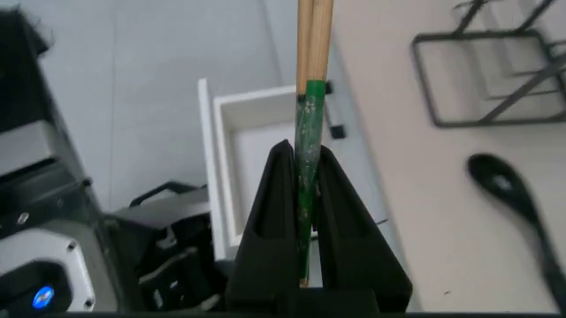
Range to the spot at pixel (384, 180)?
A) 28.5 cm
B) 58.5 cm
A
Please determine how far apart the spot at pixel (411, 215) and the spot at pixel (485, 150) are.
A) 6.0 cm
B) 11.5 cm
B
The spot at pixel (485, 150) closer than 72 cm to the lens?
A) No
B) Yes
B
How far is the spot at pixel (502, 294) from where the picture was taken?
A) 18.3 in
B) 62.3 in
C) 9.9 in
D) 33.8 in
C
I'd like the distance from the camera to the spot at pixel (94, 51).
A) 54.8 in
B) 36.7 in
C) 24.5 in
A
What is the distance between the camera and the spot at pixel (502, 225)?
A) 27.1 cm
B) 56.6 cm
A
